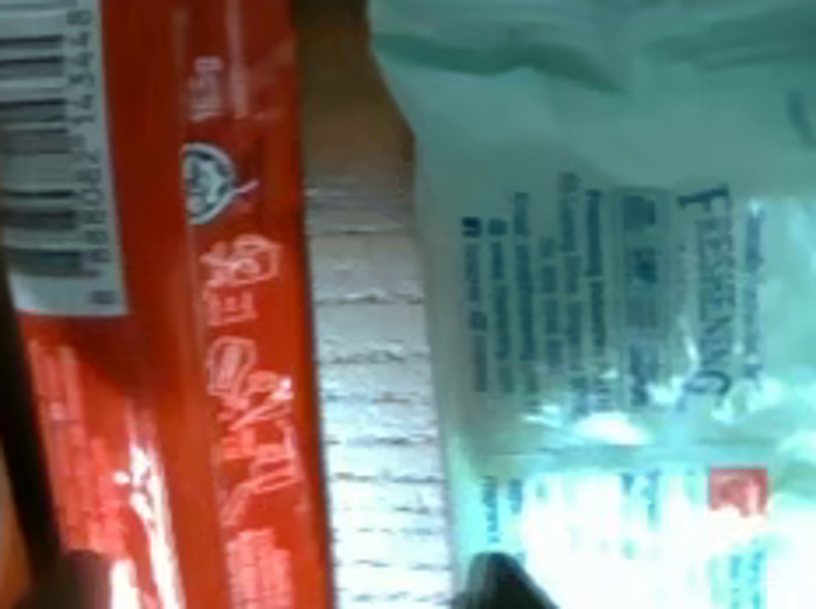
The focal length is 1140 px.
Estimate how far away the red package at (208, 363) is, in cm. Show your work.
Real size ≈ 2.8 cm
Edges: (34, 376), (310, 356)
Apparent size = √((310 − 34)² + (376 − 356)²) = 277 px
Distance from the camera = focal length × real size ÷ apparent size = 1140 × 2.8 ÷ 277 = 11.5 cm
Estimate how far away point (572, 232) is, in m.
0.098
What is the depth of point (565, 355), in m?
0.101
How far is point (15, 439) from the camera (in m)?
0.128
